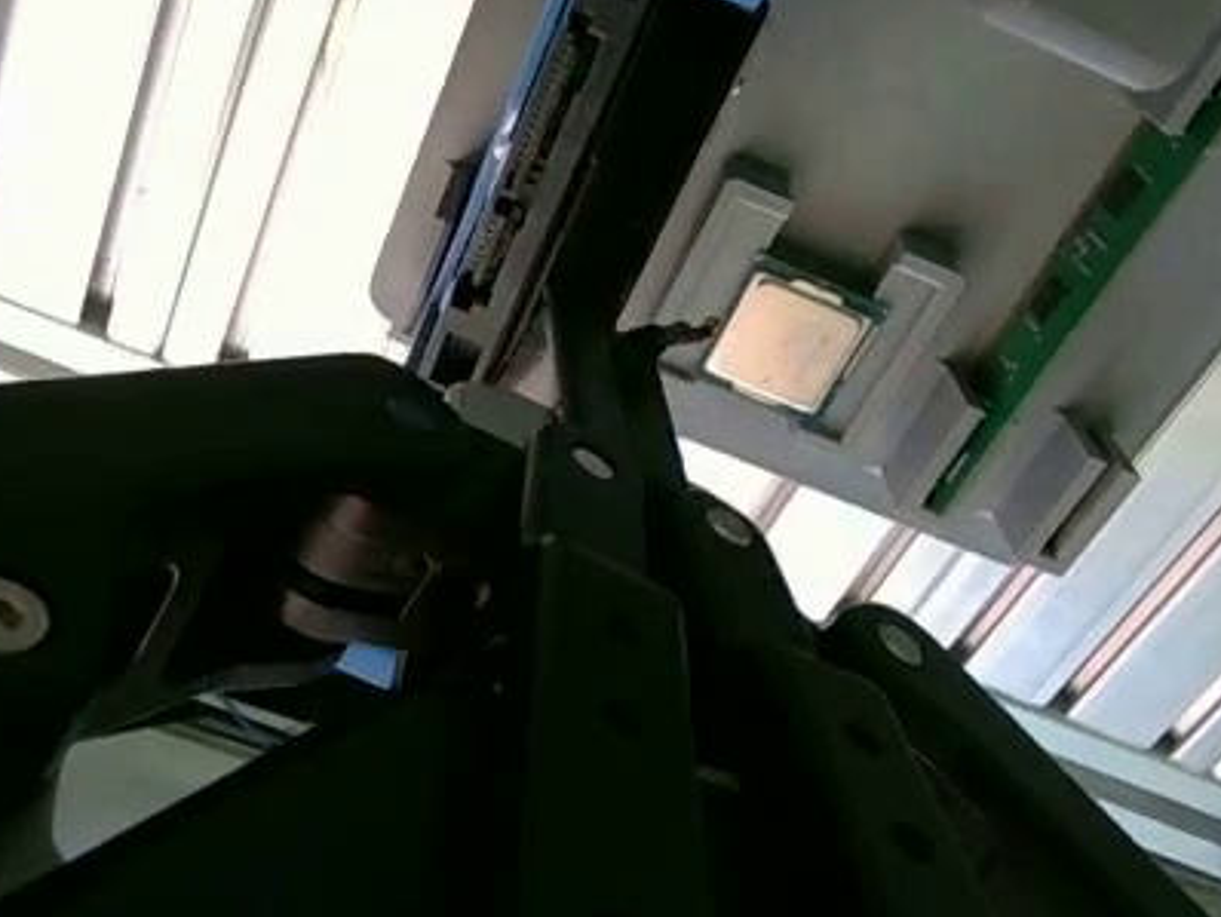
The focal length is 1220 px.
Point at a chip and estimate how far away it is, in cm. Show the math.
Location: (786, 341)
Edges: (755, 396), (820, 288)
Size in pixels = √((820 - 755)² + (396 - 288)²) = 126 px
Physical size ≈ 3.2 cm
Distance from the camera = focal length × physical size / size in pixels = 1220 × 3.2 / 126 = 31.0 cm
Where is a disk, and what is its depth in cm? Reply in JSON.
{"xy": [633, 84], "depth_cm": 14.6}
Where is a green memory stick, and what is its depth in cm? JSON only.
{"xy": [1109, 249], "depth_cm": 27.6}
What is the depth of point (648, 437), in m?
0.14
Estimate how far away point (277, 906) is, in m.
0.07
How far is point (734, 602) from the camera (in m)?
0.11
